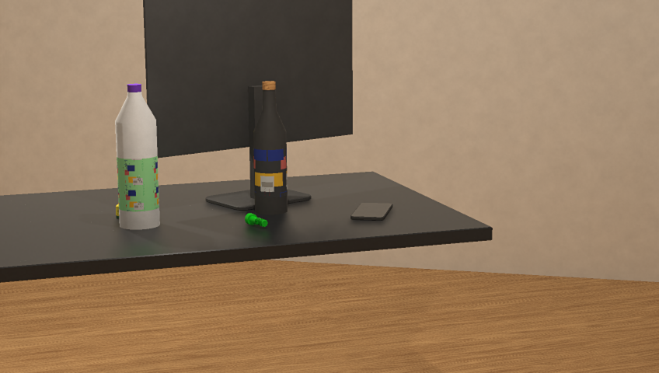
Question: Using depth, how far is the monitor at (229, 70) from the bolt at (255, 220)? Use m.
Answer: ~0.40 meters

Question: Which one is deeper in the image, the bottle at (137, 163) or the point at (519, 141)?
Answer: the point at (519, 141)

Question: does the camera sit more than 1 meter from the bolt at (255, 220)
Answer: yes

